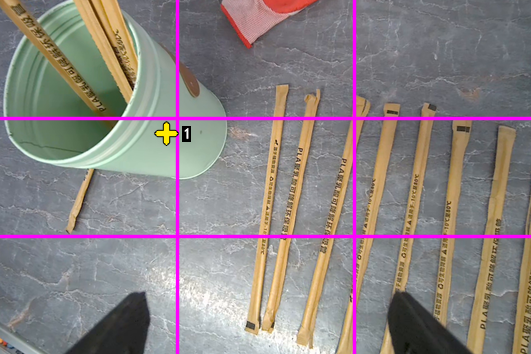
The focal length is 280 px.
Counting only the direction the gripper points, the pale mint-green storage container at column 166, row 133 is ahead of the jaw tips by 13 centimeters.
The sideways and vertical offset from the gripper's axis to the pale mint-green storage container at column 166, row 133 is 7 centimeters left and 1 centimeter up.
